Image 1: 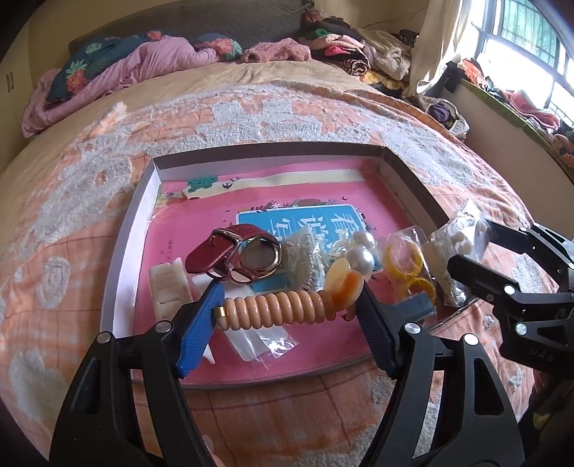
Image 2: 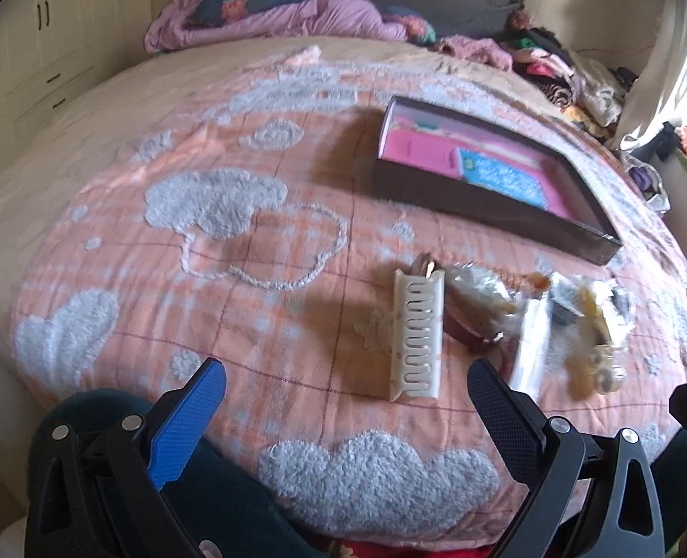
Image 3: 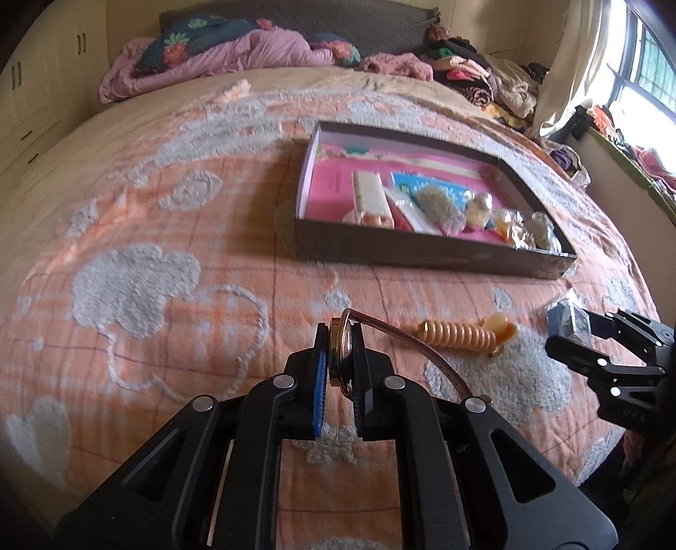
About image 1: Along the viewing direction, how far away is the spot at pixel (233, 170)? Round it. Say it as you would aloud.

Twenty-five centimetres

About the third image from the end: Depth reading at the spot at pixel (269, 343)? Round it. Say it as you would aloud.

Twelve centimetres

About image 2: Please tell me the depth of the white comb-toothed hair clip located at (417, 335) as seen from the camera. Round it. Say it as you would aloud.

Fifteen centimetres

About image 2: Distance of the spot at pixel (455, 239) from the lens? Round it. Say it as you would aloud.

Twenty-four centimetres

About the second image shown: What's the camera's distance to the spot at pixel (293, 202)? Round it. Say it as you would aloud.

Twenty-four centimetres

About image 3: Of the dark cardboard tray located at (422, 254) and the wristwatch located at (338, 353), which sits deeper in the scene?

The dark cardboard tray

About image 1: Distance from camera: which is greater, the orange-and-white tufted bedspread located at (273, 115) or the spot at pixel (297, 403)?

The orange-and-white tufted bedspread located at (273, 115)

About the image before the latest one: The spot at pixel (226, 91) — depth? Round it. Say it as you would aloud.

Forty-four centimetres

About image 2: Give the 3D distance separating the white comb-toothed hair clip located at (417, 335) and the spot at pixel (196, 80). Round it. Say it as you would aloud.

Seventy-four centimetres

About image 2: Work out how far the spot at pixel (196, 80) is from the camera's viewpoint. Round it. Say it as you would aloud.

Fifty-two centimetres

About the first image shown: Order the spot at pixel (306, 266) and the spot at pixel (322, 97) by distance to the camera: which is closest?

The spot at pixel (306, 266)

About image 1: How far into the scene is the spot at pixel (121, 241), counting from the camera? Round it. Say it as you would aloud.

Fourteen centimetres

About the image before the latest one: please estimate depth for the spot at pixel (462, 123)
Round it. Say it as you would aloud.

Thirty-eight centimetres

